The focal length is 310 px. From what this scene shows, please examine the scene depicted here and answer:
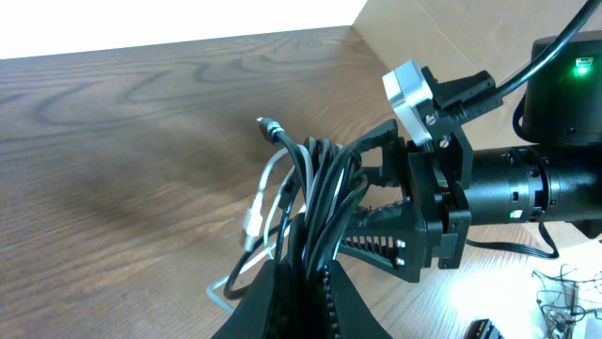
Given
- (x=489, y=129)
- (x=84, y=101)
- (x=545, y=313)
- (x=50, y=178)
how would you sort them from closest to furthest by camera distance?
(x=50, y=178) → (x=84, y=101) → (x=489, y=129) → (x=545, y=313)

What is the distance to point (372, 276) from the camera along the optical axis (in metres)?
0.503

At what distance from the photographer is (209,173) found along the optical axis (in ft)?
1.526

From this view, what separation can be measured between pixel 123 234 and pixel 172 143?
0.151 metres

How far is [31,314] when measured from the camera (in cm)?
30.1

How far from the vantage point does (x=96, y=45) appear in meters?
0.482

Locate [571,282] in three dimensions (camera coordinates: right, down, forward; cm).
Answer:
(196.4, 82.9, 221.8)

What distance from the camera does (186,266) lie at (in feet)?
1.266

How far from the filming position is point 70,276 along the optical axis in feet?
1.080

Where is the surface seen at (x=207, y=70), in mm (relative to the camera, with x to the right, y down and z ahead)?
(-179, -186, 569)

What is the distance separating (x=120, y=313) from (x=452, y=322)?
514 mm

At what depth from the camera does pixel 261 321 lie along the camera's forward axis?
6.1 cm

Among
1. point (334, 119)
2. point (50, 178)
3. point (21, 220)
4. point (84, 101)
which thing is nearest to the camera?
point (21, 220)

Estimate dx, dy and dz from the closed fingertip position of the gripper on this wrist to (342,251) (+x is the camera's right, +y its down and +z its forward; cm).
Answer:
(3.1, 2.8, 13.5)

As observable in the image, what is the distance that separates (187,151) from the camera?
46.8cm

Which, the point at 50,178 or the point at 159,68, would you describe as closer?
the point at 50,178

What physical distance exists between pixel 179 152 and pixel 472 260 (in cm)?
60.7

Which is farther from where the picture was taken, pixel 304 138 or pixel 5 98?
pixel 304 138

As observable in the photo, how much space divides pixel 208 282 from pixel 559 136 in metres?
0.382

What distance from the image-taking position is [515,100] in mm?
696

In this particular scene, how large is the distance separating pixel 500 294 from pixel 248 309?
729 millimetres

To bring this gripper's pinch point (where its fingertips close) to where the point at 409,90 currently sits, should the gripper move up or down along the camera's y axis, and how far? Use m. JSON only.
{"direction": "up", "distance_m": 0.079}

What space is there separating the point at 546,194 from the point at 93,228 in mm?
445

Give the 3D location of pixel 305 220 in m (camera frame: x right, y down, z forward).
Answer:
(0.001, 0.017, 0.100)

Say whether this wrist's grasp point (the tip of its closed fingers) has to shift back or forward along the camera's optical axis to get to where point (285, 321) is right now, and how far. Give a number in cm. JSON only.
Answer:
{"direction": "back", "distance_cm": 1.7}

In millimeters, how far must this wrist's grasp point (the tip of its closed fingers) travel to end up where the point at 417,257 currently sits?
127

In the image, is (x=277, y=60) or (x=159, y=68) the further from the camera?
(x=277, y=60)
